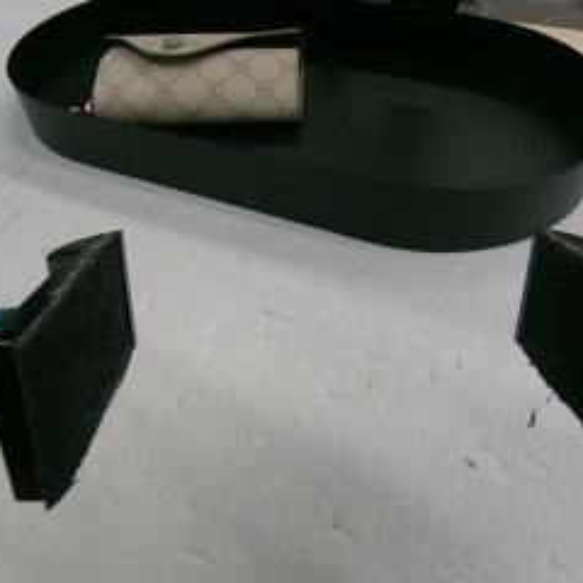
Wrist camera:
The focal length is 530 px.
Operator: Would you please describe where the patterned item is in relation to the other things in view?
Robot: The patterned beige pouch is inside the black tray, which rests on the white surface.
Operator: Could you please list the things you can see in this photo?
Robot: I can see a beige patterned pouch, a black rounded tray, a white textured surface and two black gripper jaws.
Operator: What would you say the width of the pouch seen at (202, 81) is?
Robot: Approximately 41 millimeters.
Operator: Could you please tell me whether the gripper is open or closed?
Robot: It is open.
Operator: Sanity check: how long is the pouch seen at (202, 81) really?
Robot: Approximately 99 millimeters.
